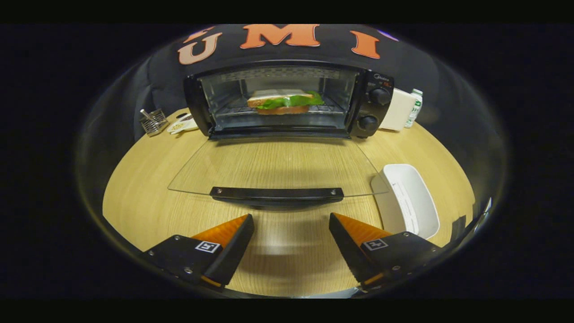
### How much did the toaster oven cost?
I can't tell the toaster oven's price from the photo.

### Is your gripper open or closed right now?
It's open.

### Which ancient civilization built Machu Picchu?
The Inca civilization built Machu Picchu in the 15th century.

### I'd like the distance from the camera to the spot at (x=335, y=139).
292 millimeters

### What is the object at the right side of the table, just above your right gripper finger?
It's a white, open-topped rectangular container.

